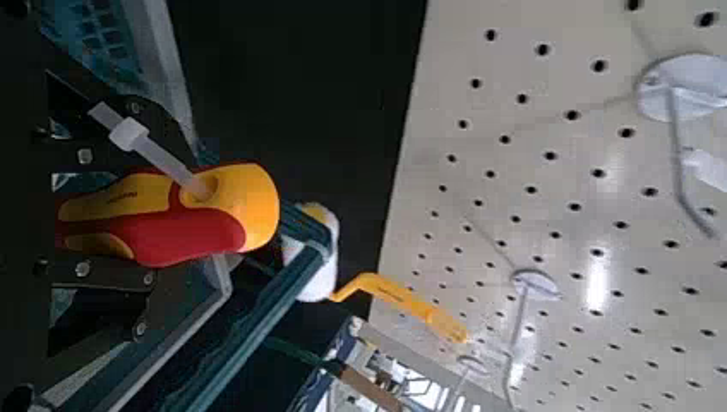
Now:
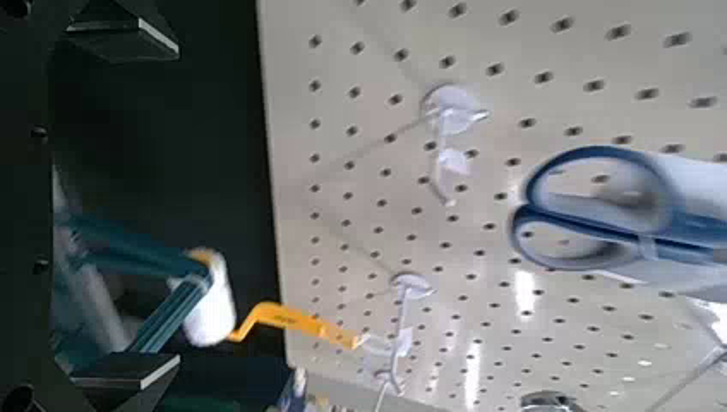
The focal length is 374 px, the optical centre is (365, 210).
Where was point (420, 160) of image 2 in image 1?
[607, 148]
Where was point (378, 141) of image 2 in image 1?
[554, 116]
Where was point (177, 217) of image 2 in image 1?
[287, 160]
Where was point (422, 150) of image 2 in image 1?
[615, 136]
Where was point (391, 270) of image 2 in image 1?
[517, 264]
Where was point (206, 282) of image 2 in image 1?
[326, 251]
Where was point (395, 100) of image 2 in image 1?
[599, 67]
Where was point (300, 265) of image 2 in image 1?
[410, 236]
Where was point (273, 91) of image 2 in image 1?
[434, 36]
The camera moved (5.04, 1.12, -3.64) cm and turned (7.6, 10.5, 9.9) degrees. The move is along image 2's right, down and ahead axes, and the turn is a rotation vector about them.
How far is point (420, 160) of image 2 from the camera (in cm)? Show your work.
Same point in image 1: (607, 148)
Lens distortion: small
Corrected for the turn = (607, 148) rotated by (-7.6, -10.5, -9.9) degrees = (508, 171)
Parallax in x = 508 − 420 = 88 px
Pixels from centre = 508 − 365 = 143 px
Depth = (focal length × move right − pixels from centre × move ahead) ÷ parallax = (374 × 5.04 − 143 × (-3.64)) ÷ 88 = (1884.96 − (-520.52)) ÷ 88 = 2405.48 ÷ 88 = 27.3 cm
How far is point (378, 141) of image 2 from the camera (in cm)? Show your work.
Same point in image 1: (554, 116)
Lens distortion: small
Corrected for the turn = (554, 116) rotated by (-7.6, -10.5, -9.9) degrees = (458, 149)
Parallax in x = 458 − 378 = 80 px
Pixels from centre = 458 − 365 = 93 px
Depth = (focal length × move right − pixels from centre × move ahead) ÷ parallax = (374 × 5.04 − 93 × (-3.64)) ÷ 80 = (1884.96 − (-338.52)) ÷ 80 = 2223.48 ÷ 80 = 27.8 cm
